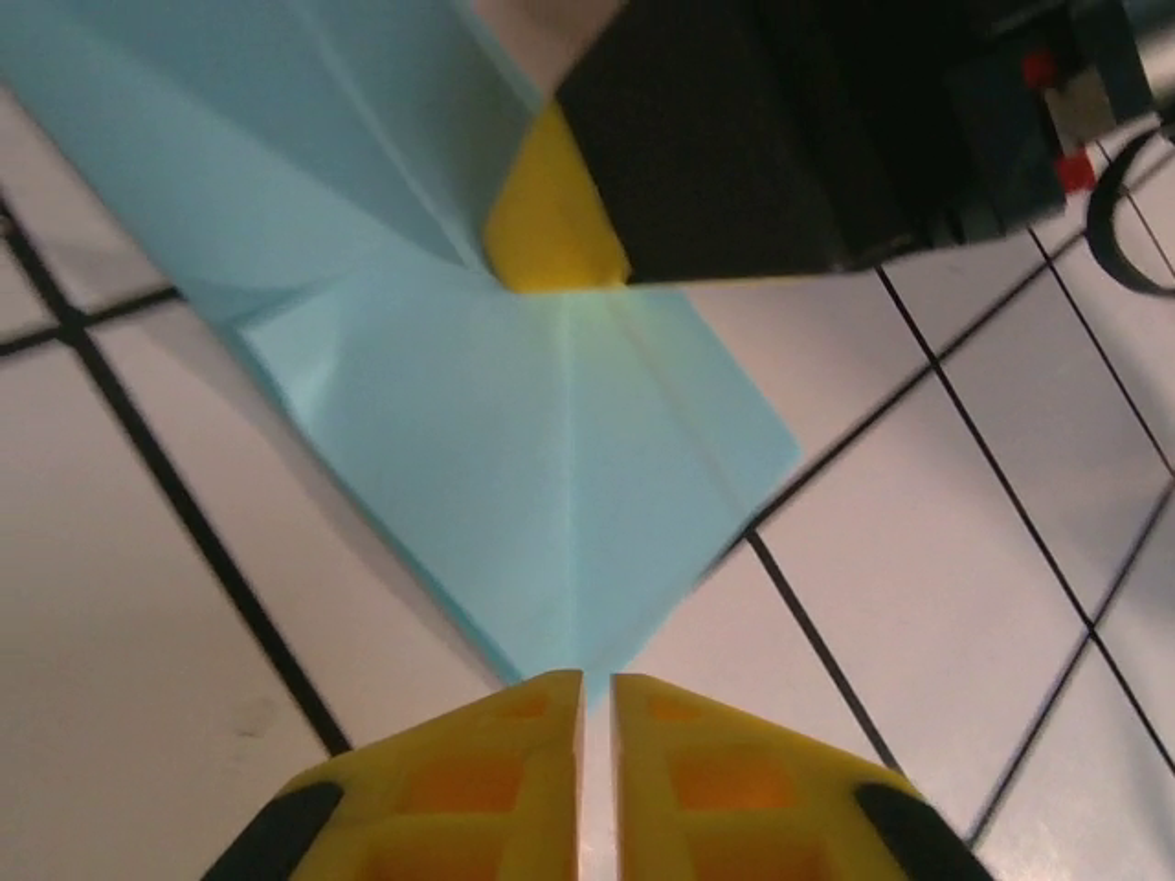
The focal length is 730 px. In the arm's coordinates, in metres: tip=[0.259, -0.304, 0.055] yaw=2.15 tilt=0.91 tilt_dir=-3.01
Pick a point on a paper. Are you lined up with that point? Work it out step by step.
Paper: pixel (560, 454)
Where the gripper would land if it went straight down: (467, 704)
Offset right in the image ≈ 0.017 m
Offset up in the image ≈ 0.050 m
Image right, in the arm's axes = (cos(yaw), sin(yaw)) = (cos(2.15), sin(2.15)) = (-0.547, 0.837)
Image up, in the arm's axes = (-sin(yaw), cos(yaw)) = (-0.837, -0.547)
Move = offset right * image right + offset up * image up = 0.017 * (-0.547, 0.837) + 0.050 * (-0.837, -0.547) = (-0.051, -0.013) m
Target = tip + move = (0.259, -0.304) + (-0.051, -0.013) = (0.208, -0.317) m
Length of the move = sqrt((-0.051)^2 + (-0.013)^2) = 0.053 m
Lined up (within 0.02 m)? 0.053 >= 0.02, so no
